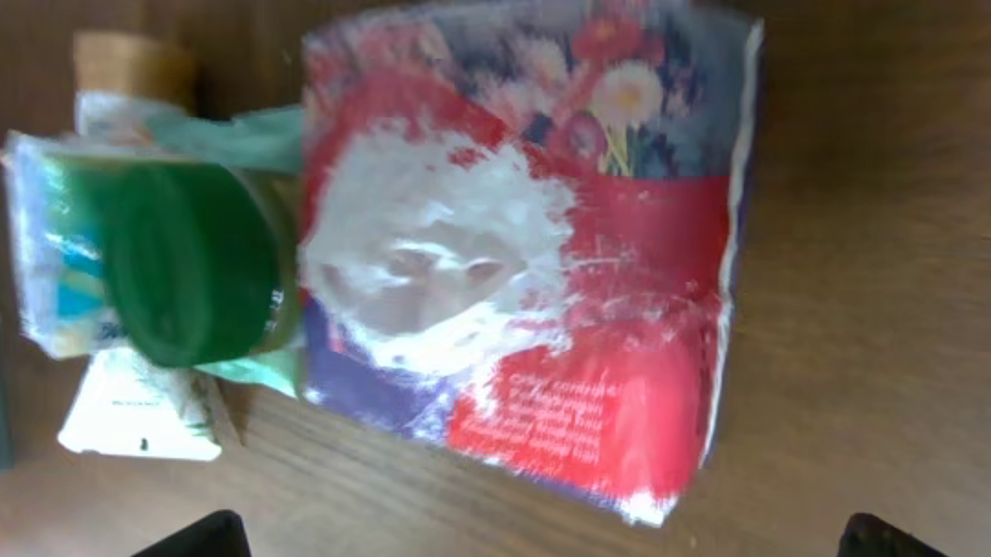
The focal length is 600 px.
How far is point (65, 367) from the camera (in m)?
0.46
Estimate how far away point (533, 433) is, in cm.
14.5
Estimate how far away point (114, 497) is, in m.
0.44
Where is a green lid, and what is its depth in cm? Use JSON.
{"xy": [189, 244], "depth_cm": 16.9}
